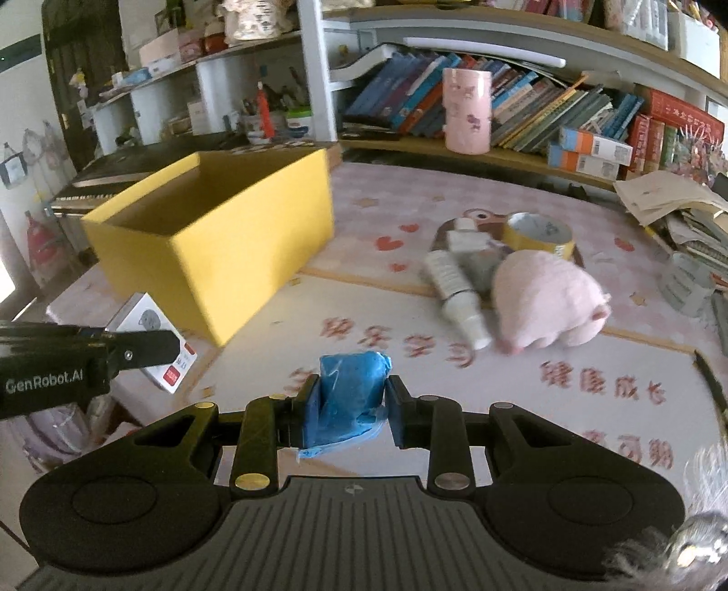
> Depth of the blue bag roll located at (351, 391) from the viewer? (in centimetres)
approximately 12.9 centimetres
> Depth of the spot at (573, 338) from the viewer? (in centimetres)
approximately 24.3 centimetres
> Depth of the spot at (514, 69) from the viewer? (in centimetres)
approximately 48.0 centimetres
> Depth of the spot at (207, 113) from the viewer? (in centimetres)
approximately 81.8 centimetres
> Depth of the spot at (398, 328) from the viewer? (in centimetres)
approximately 30.2 centimetres
